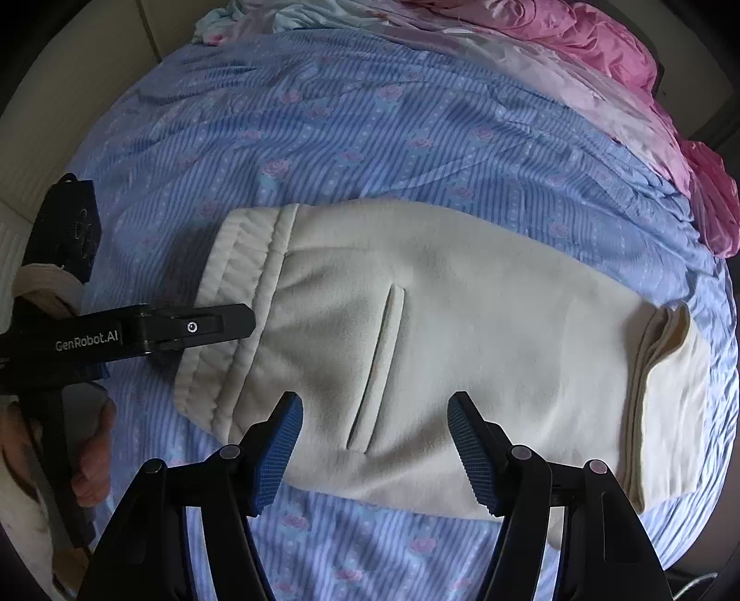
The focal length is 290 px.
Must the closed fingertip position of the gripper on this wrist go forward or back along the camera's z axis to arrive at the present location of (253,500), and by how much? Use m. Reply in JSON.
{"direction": "back", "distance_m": 0.069}

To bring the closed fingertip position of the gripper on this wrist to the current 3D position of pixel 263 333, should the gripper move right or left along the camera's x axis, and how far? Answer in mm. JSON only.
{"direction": "left", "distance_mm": 60}

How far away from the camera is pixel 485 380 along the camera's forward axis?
176mm

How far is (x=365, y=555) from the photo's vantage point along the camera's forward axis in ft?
0.538

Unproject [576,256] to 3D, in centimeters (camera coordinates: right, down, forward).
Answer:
(18.7, -5.7, 21.2)

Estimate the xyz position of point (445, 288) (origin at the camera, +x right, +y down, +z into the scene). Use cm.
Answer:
(4.5, -1.9, 17.8)

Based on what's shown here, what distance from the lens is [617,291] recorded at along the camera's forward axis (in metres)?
0.188

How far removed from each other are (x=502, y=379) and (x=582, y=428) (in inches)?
4.03

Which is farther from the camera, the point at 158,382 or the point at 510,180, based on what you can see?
the point at 510,180

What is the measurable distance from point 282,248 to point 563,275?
200 millimetres

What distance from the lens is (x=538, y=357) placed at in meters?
0.184

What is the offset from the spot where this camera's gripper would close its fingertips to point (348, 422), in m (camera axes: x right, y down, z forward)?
(-0.015, 0.020, 0.018)

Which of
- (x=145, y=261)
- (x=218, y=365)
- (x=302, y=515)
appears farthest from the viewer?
(x=145, y=261)

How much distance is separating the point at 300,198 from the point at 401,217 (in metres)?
0.088

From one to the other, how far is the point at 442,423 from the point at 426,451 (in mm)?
20

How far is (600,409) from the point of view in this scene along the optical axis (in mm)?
186

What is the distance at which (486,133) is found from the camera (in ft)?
0.736

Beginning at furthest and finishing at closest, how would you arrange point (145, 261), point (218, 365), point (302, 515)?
point (145, 261) > point (302, 515) > point (218, 365)

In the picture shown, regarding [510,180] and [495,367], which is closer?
[495,367]

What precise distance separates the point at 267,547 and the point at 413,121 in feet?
1.282

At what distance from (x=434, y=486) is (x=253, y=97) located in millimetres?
369

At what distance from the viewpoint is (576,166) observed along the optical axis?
220 millimetres

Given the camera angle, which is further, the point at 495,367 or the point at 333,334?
the point at 495,367

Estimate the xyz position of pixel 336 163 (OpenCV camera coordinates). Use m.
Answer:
(-0.031, -0.128, 0.212)

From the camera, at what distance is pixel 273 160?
0.669 feet

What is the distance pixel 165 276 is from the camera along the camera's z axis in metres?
0.188

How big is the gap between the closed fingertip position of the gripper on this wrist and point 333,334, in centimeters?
4.3
